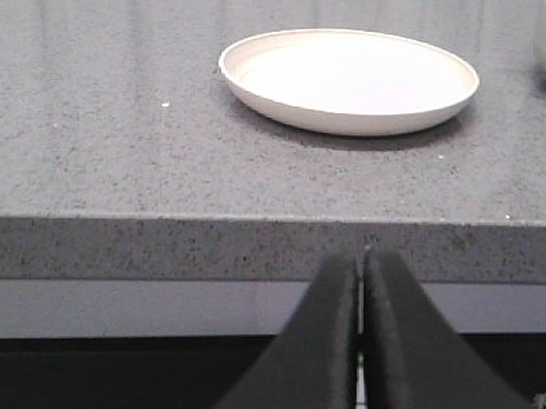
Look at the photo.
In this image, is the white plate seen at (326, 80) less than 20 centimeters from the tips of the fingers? No
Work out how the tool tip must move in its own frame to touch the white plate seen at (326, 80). Left by 1.6 centimeters, then down by 9.8 centimeters, then forward by 42.3 centimeters
